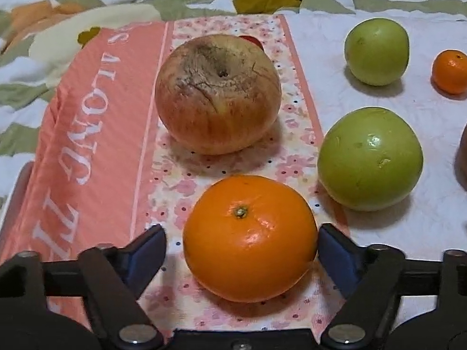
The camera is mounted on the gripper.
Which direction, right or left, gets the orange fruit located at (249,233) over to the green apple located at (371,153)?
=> Right.
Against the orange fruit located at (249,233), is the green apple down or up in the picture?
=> Up.
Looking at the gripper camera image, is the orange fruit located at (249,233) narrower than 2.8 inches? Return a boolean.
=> True
